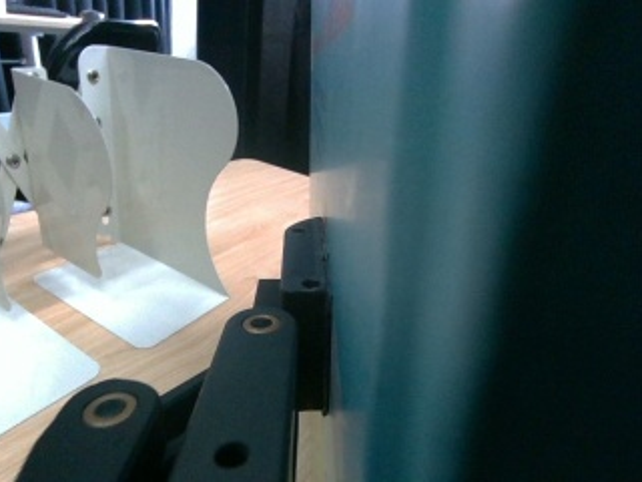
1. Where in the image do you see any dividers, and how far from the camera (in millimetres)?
[149, 171], 346 mm
